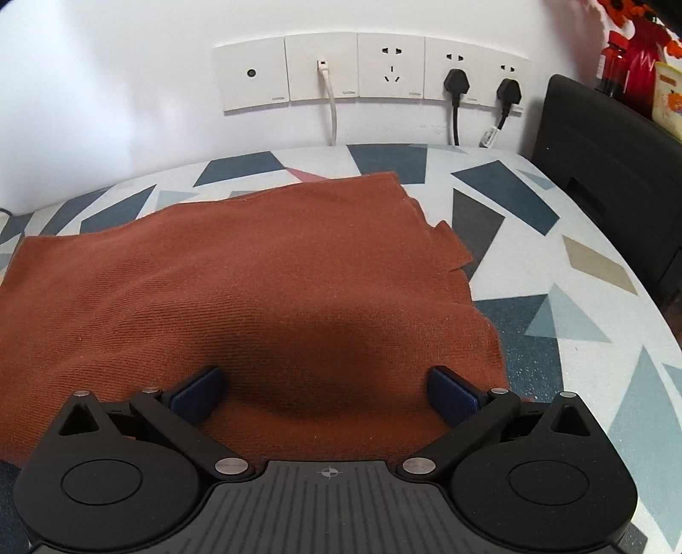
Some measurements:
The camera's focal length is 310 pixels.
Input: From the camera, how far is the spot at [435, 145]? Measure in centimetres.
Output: about 37.3 centimetres
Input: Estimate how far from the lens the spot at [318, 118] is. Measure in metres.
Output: about 0.358 metres
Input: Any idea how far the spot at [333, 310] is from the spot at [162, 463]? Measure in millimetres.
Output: about 97 millimetres
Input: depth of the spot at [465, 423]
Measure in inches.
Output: about 2.7 inches
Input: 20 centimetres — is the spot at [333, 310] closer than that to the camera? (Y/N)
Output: Y
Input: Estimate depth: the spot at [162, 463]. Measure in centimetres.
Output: about 5.2 centimetres
